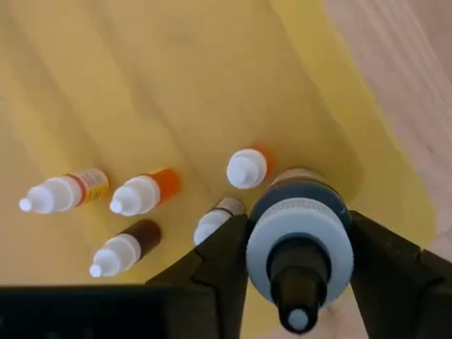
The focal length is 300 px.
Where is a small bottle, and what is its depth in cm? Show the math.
Location: (125, 212)
Edge pixels: (136, 176), (152, 208)
Size in the image = sqrt((152 - 136)^2 + (208 - 176)^2) = 36 px
Actual size: about 1.7 cm
Distance = focal length * actual size / size in the image = 300 * 1.7 / 36 = 14.2 cm
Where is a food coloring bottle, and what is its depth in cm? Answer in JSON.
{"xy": [298, 247], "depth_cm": 7.3}
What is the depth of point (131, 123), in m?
0.174
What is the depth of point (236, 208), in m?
0.165
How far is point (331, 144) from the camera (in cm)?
16.2
